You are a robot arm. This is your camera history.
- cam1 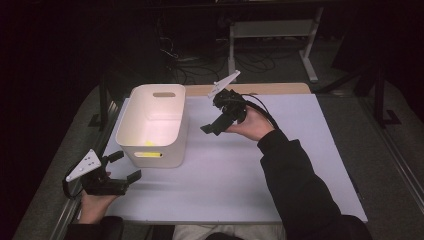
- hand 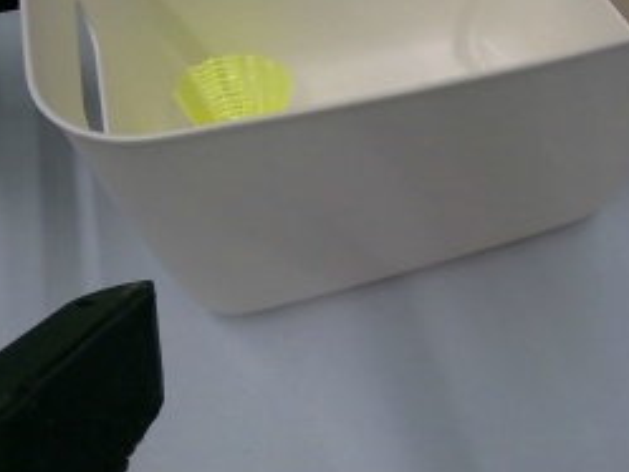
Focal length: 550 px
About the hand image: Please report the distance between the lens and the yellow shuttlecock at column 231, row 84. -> 12.2 inches.
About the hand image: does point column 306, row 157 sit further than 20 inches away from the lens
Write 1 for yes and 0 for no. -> 0
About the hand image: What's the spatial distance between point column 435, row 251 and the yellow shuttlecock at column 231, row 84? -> 5.7 inches.
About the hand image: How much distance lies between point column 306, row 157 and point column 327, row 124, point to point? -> 0.6 inches.
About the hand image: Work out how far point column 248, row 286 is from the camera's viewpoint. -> 10.1 inches.
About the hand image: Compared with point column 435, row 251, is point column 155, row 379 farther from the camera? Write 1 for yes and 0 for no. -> 0
